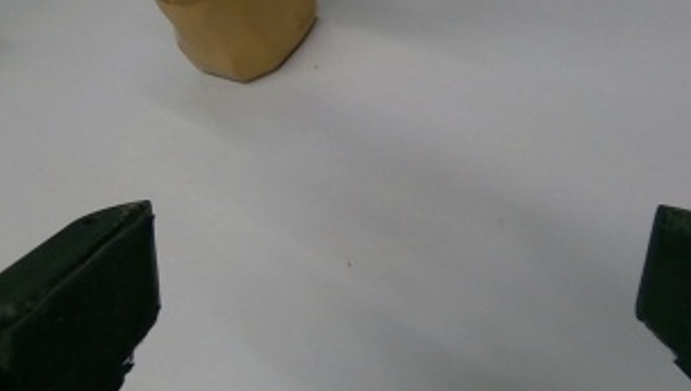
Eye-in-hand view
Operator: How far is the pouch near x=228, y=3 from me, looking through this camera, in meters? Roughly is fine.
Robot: I'd estimate 0.24m.
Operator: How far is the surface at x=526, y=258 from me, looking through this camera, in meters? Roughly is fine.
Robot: I'd estimate 0.18m.
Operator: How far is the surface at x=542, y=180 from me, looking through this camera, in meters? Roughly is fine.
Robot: I'd estimate 0.19m.
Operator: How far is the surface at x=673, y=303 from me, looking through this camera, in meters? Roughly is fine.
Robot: I'd estimate 0.08m.
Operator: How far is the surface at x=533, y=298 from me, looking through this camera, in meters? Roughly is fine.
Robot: I'd estimate 0.17m.
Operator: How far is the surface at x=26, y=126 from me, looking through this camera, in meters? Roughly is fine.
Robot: I'd estimate 0.33m.
